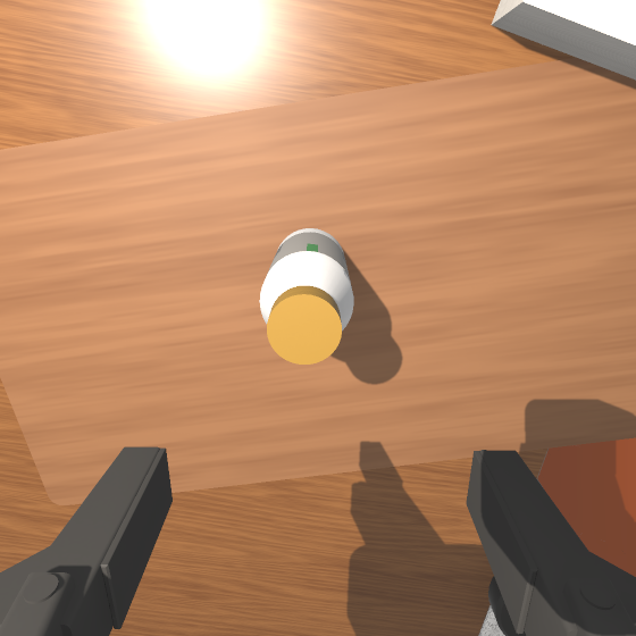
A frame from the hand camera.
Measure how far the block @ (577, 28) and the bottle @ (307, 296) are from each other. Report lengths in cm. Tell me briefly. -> 19 cm or so.
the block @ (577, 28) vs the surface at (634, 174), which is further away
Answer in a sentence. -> The surface at (634, 174) sits farther back.
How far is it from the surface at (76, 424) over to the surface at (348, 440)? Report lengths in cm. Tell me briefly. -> Around 20 cm, point to point.
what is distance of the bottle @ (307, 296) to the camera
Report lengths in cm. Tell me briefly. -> 19 cm.
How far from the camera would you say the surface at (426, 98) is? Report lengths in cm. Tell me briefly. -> About 27 cm.
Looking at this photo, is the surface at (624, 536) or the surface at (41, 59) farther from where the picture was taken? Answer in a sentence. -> The surface at (624, 536) is the farther one.
